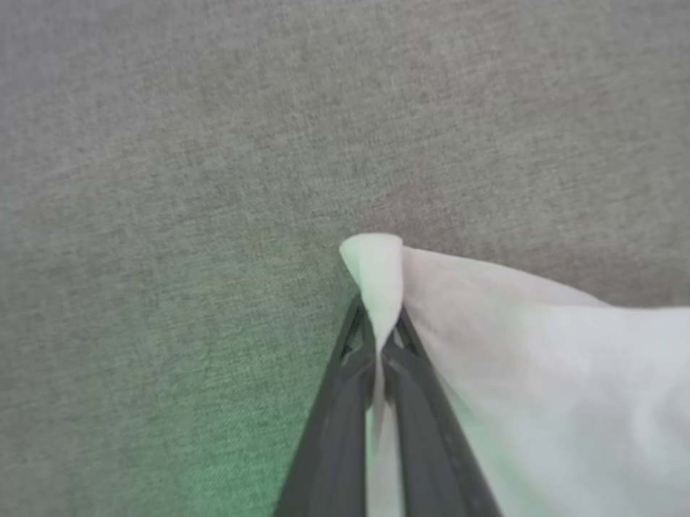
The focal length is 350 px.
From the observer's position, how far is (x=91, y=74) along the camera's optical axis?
0.116m

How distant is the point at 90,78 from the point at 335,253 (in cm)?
9.7

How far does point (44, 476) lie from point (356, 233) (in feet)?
0.406

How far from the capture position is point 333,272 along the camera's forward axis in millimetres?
110

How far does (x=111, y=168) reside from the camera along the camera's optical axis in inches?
4.50

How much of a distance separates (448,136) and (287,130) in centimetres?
5.1

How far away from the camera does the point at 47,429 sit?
11.5 centimetres

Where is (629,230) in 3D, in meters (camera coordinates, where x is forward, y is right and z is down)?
(0.108, 0.095, -0.009)

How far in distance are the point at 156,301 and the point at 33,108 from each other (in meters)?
0.075

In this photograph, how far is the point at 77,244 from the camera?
11.4 cm

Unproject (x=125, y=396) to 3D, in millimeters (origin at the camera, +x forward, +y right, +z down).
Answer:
(113, -67, 42)

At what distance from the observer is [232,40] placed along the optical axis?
0.114 metres

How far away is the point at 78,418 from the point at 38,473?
2.3 centimetres

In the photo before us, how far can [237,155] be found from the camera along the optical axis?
0.113 metres

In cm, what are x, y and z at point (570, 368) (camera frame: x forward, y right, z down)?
(9.1, 6.1, 3.0)

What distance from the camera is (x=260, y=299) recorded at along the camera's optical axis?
11.1cm

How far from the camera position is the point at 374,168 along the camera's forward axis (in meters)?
0.111

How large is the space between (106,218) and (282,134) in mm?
60
